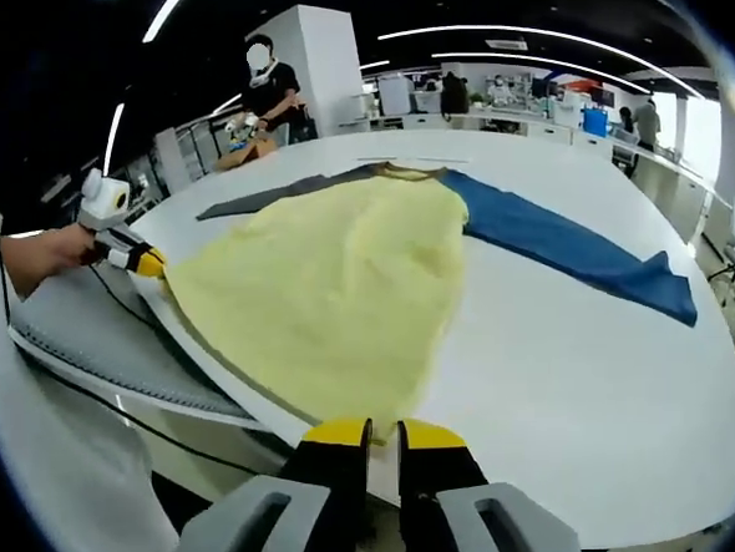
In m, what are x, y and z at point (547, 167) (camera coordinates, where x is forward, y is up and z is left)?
(0.454, 0.252, -0.397)

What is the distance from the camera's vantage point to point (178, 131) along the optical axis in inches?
162.16

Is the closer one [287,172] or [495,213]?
[495,213]

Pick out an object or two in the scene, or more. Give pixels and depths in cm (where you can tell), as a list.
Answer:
- table [592, 394]: 10.3 cm
- blue sleeve [566, 246]: 21.8 cm
- person [268, 90]

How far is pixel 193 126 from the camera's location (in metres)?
4.362

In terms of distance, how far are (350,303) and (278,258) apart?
125 mm

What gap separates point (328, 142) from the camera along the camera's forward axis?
3.621ft

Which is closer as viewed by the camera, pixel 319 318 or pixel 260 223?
pixel 319 318

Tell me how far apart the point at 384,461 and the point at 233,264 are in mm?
277

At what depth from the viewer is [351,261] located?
24.8 centimetres

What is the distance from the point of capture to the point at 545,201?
1.022 feet

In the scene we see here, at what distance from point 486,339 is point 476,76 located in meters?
6.701

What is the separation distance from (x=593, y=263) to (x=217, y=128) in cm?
696.6

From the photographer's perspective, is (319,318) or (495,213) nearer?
(319,318)

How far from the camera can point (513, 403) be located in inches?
4.64

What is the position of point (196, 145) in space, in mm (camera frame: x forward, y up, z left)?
(4567, 3063, 3926)

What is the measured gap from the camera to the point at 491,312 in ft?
0.573

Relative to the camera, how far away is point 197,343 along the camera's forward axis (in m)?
0.202
